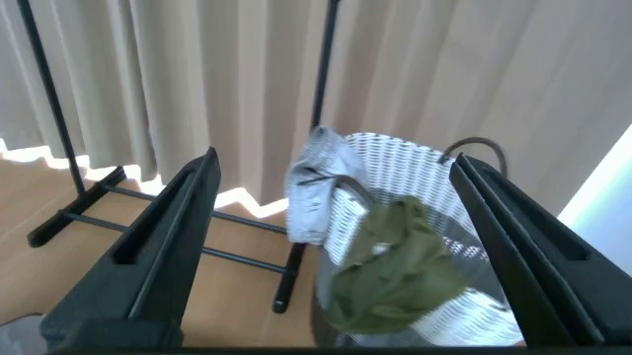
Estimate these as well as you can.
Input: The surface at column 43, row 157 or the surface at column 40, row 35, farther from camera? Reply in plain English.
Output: Between the surface at column 43, row 157 and the surface at column 40, row 35, the one lying at greater depth is the surface at column 43, row 157.
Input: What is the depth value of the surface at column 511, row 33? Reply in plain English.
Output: The surface at column 511, row 33 is at a depth of 0.752 m.
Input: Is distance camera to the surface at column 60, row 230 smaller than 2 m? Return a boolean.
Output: True
